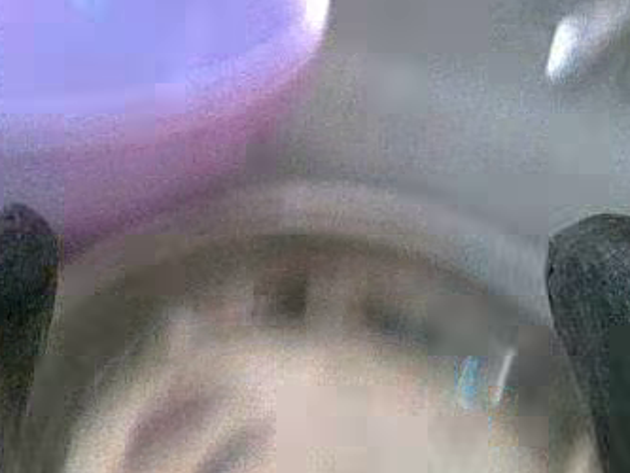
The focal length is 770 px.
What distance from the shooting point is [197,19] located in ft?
0.696

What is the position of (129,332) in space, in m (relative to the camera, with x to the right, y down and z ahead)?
(-0.038, 0.019, 0.153)

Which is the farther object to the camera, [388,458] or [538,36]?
[538,36]

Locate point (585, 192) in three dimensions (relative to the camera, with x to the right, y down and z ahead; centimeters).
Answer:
(7.9, -1.3, 23.4)

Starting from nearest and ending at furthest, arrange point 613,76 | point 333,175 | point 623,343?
point 623,343 → point 333,175 → point 613,76

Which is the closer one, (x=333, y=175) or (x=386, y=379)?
(x=386, y=379)

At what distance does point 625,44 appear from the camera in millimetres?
301

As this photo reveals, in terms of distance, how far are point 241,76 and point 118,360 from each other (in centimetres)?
6.1

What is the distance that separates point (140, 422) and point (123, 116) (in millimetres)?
58

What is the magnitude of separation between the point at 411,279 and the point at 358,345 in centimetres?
2.2

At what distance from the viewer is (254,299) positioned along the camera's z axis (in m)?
0.164

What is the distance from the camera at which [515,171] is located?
235 millimetres

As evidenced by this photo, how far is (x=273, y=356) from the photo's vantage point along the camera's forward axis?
158 mm

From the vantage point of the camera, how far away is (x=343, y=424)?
0.150m

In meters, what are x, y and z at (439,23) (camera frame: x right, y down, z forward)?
(0.047, -0.081, 0.293)

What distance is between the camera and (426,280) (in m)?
0.175

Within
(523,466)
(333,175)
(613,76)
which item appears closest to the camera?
(523,466)

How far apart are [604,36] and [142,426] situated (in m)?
0.241

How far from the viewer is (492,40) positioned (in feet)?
0.949

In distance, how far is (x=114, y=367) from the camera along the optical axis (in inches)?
5.88

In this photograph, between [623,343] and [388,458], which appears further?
[388,458]

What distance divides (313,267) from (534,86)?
139 millimetres

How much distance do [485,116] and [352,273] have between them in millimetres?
106
